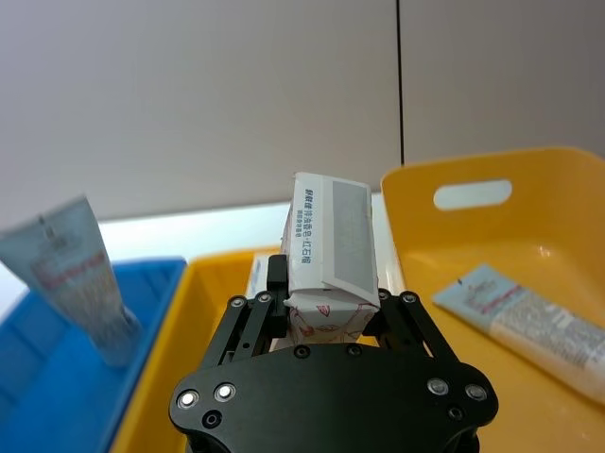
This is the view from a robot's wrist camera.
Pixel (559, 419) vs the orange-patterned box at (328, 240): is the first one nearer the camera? No.
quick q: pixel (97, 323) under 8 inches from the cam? No.
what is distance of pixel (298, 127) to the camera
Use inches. 18.6 inches.
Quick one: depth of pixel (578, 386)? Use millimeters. 265 millimeters.
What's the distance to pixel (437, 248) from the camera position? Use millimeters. 408 millimeters.
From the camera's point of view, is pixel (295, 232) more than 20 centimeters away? No.
